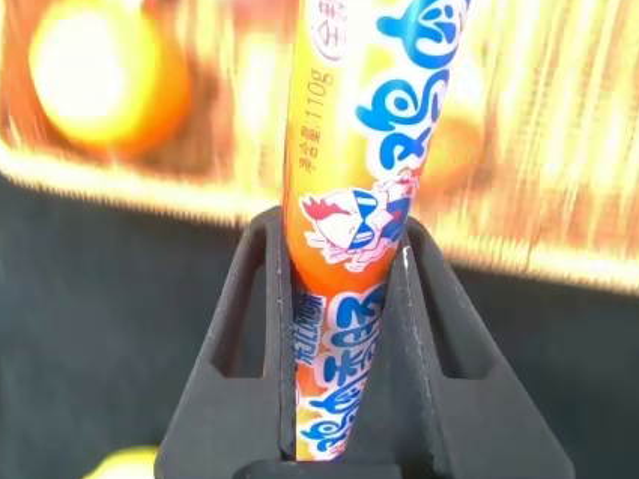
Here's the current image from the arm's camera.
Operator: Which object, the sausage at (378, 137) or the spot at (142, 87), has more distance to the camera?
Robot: The spot at (142, 87)
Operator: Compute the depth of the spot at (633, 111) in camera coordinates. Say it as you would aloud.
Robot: Twenty-six centimetres
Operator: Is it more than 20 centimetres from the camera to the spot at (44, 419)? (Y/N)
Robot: Y
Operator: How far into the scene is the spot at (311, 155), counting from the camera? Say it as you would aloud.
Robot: Nine centimetres
